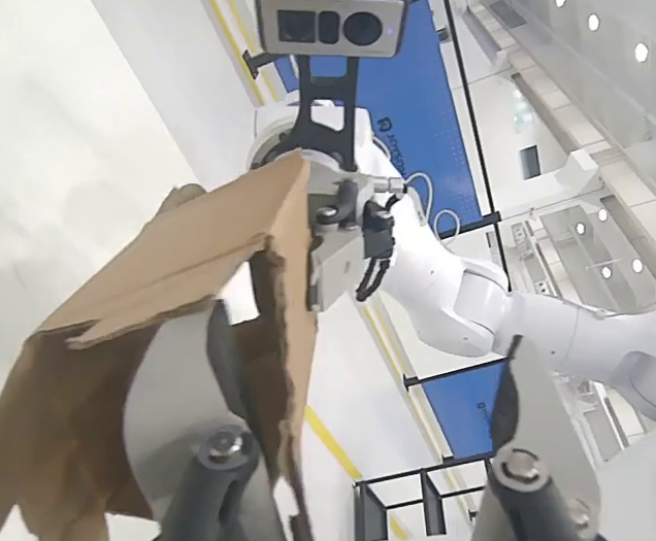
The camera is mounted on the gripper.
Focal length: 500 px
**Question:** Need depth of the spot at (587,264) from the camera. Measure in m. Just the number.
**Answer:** 5.799

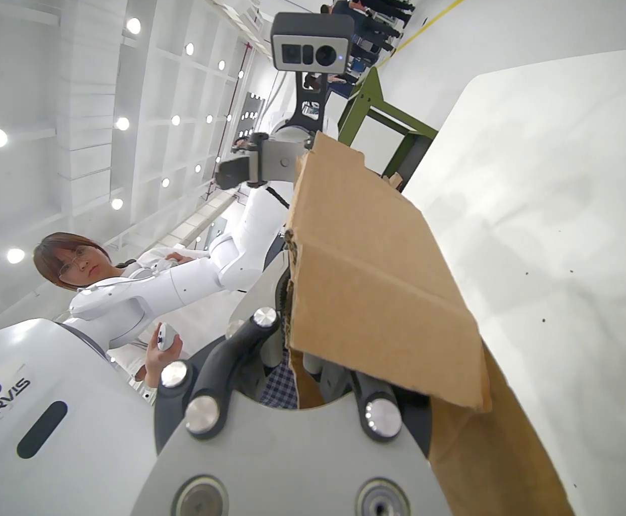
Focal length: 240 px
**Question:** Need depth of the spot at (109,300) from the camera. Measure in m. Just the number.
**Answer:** 0.438

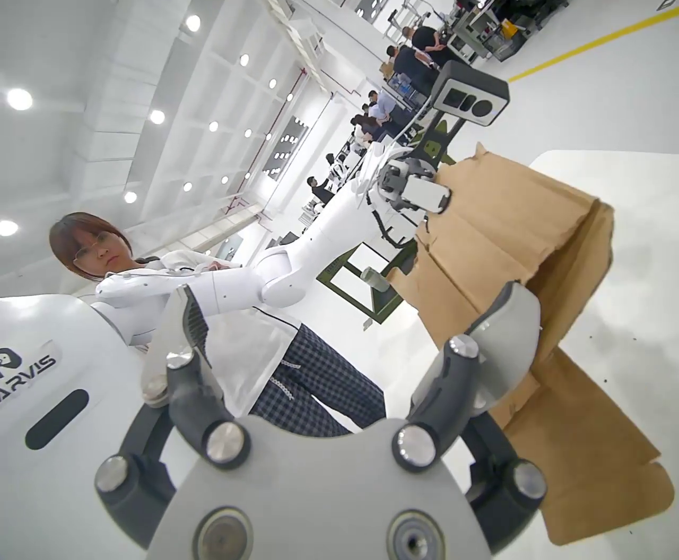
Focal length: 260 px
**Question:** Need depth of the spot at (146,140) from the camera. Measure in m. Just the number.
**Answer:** 3.699

